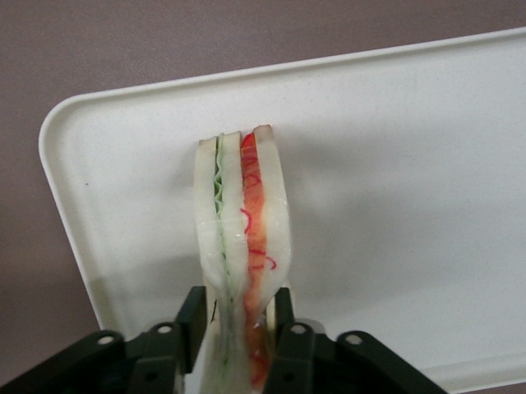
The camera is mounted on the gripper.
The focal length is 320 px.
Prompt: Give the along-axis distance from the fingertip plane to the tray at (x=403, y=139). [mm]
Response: 62

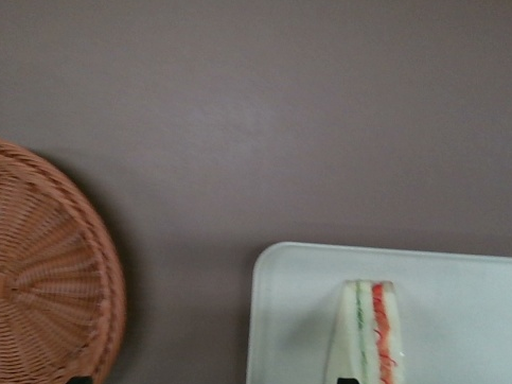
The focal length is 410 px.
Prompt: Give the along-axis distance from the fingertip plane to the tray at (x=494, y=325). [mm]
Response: 247

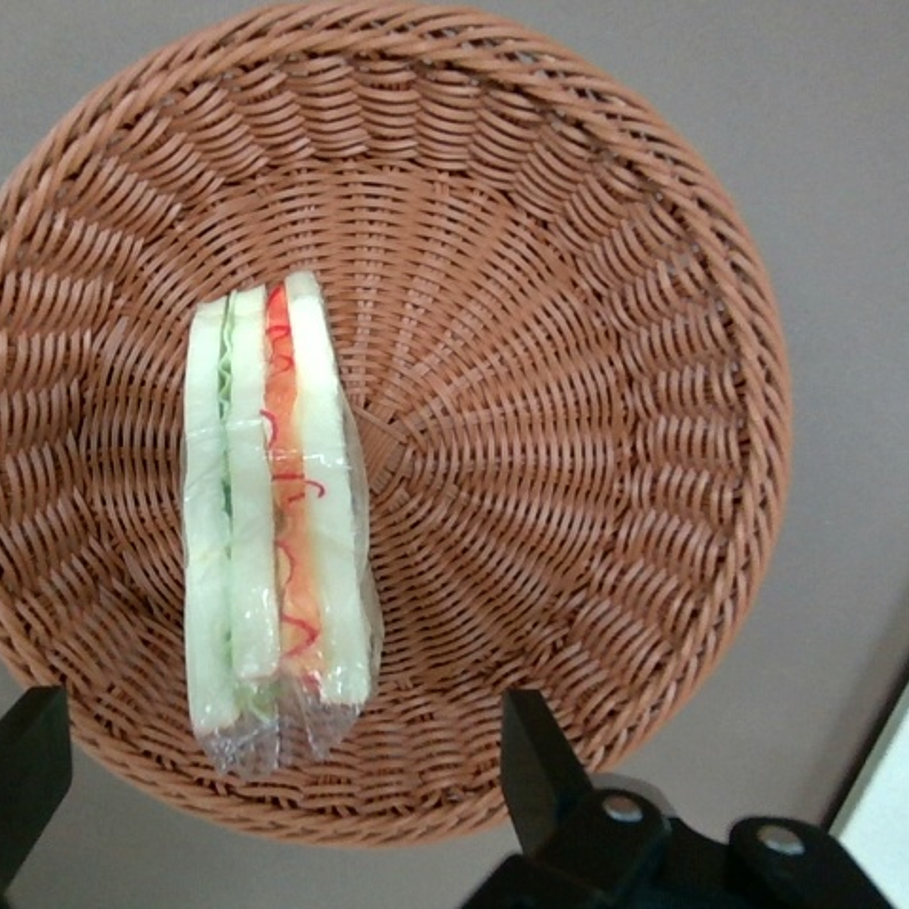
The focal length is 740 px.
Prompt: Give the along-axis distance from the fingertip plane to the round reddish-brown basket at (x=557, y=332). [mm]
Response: 130

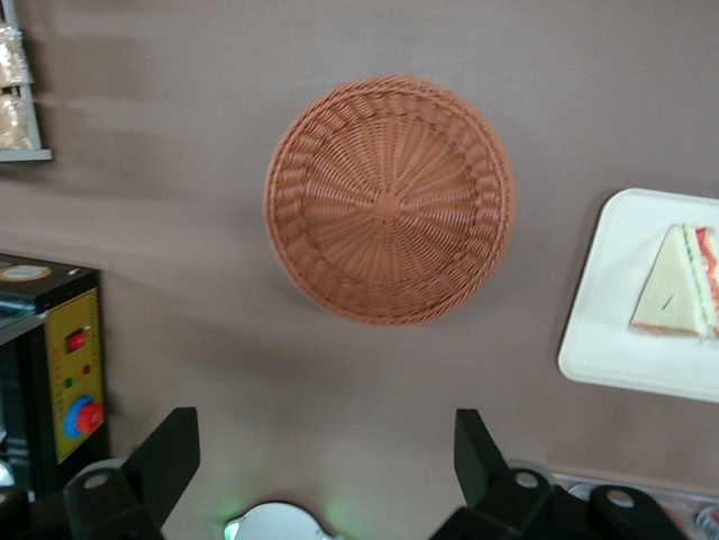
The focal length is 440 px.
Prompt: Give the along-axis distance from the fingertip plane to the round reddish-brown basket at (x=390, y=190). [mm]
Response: 403

